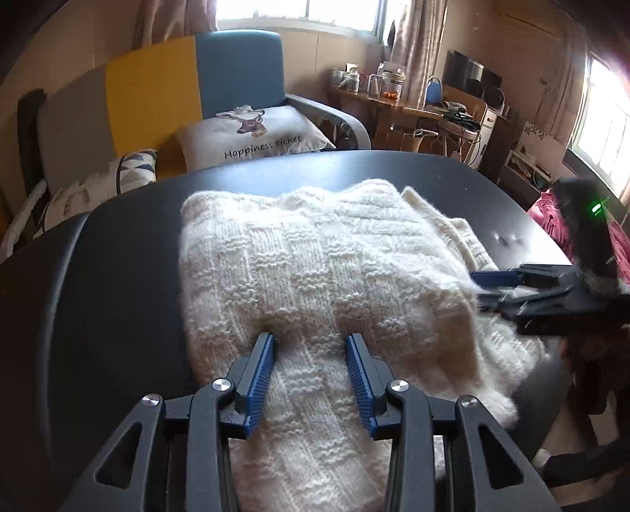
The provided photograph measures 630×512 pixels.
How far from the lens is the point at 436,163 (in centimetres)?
46.1

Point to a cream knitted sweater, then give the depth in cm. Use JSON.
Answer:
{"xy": [323, 275], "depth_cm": 12.8}

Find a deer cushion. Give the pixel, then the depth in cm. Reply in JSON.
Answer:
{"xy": [256, 134], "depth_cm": 69.7}

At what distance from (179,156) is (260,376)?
0.983 meters

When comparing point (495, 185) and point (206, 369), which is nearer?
point (206, 369)

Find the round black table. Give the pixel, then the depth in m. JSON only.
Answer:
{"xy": [117, 256], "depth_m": 0.219}

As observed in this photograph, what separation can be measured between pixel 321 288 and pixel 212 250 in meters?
0.072

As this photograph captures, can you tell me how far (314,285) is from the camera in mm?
126

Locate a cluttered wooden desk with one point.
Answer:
(413,106)

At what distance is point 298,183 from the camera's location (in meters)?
0.326

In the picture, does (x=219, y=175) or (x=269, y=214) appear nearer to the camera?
(x=269, y=214)

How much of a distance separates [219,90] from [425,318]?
1.027 m

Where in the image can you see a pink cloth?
[551,220]

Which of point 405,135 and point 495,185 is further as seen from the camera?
point 405,135

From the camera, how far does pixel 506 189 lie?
171.7cm

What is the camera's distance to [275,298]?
0.400ft

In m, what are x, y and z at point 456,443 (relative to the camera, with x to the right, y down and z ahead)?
(0.047, 0.054, 0.052)

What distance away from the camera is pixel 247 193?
11.95 inches

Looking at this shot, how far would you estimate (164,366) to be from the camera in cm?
15.3

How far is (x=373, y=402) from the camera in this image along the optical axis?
71 mm

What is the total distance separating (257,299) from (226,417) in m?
0.067

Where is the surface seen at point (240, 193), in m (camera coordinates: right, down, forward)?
(-0.093, -0.108, 0.302)
